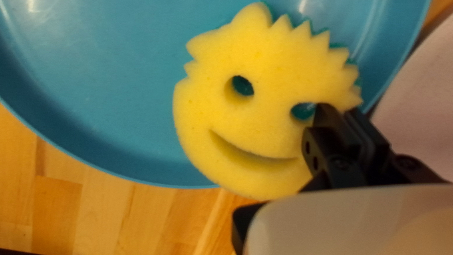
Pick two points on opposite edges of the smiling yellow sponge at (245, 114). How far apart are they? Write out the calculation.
Real size ≈ 9.8 cm
Opposite edges: (205, 176), (308, 20)
Apparent size = sqrt((308 - 205)^2 + (176 - 20)^2) = 187 px
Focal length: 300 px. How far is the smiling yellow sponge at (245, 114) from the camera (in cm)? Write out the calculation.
Distance from the camera = focal length * real size / apparent size = 300 * 9.8 / 187 = 15.7 cm
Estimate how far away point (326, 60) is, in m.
0.14
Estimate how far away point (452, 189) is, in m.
0.08
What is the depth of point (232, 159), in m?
0.17
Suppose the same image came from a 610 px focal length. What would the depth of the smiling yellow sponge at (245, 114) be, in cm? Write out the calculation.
Distance from the camera = focal length * real size / apparent size = 610 * 9.8 / 187 = 32.0 cm
